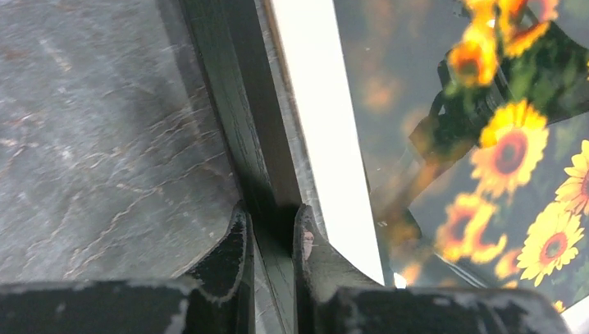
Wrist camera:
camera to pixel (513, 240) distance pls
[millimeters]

231 millimeters

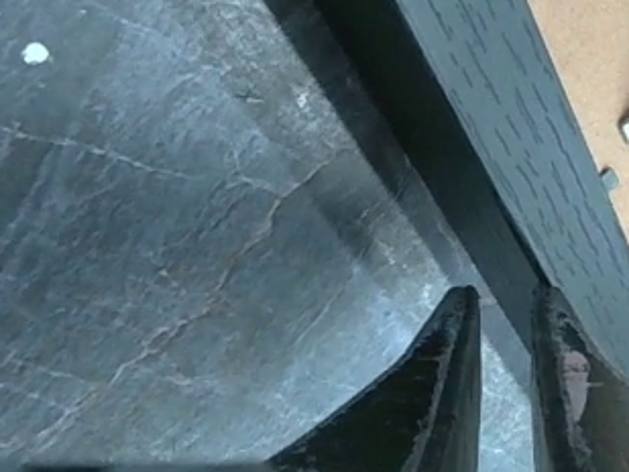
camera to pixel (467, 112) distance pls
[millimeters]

126 millimeters

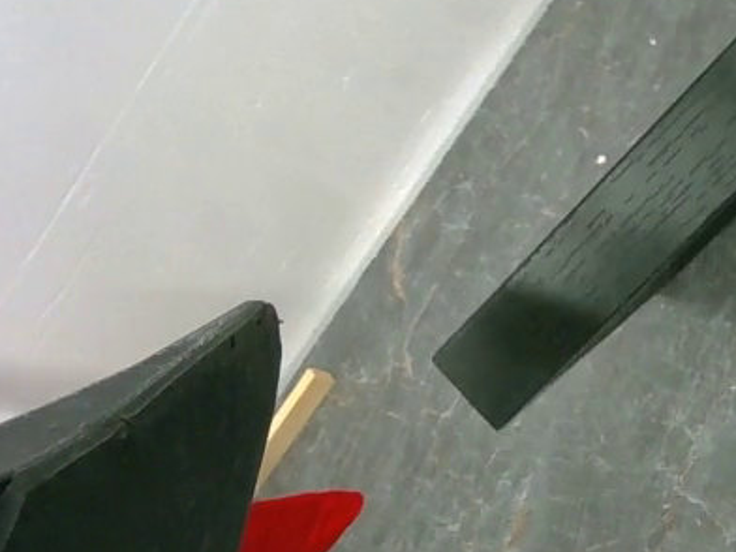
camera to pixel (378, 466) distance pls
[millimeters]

645 millimeters

